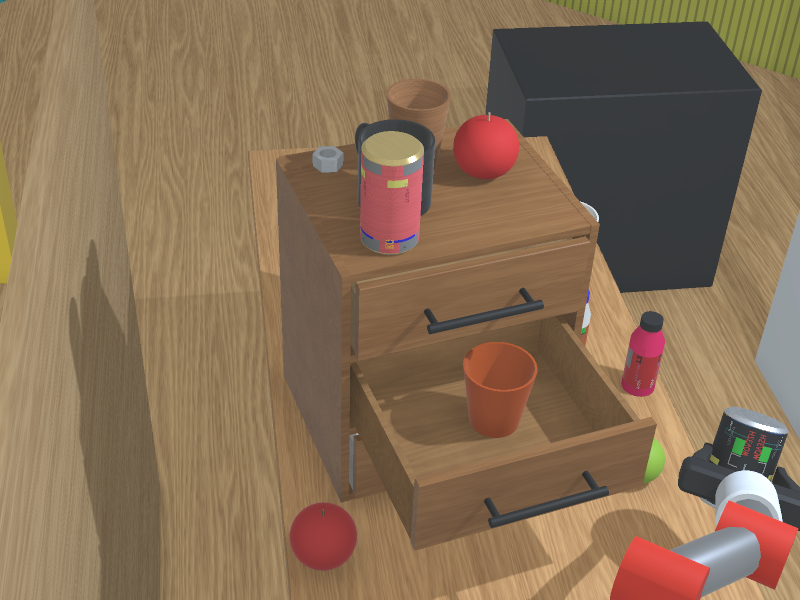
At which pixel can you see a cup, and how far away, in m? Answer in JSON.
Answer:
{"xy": [499, 374], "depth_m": 1.426}

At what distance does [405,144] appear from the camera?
1.245m

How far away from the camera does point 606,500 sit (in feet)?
4.941

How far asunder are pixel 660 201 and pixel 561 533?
1.785 meters

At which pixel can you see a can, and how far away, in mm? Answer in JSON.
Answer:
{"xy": [391, 192], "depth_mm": 1241}

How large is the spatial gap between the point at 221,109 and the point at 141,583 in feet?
7.335

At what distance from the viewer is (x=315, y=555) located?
136.1cm

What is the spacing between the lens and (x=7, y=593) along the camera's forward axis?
3.094ft

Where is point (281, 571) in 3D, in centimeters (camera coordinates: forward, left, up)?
(249.4, 25.0, -57.2)

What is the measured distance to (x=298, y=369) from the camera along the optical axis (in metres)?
1.565

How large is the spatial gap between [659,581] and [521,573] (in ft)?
1.556

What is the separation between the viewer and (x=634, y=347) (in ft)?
5.300

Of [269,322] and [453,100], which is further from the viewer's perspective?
[453,100]

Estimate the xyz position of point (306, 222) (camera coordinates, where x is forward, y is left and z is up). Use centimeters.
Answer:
(136.1, 10.8, 8.9)

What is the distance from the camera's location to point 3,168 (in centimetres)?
313.2

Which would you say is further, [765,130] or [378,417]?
[765,130]

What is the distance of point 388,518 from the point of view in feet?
4.824

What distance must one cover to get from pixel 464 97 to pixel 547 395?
9.065 ft

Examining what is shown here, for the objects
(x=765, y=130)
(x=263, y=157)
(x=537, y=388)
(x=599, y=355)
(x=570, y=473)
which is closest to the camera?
(x=570, y=473)
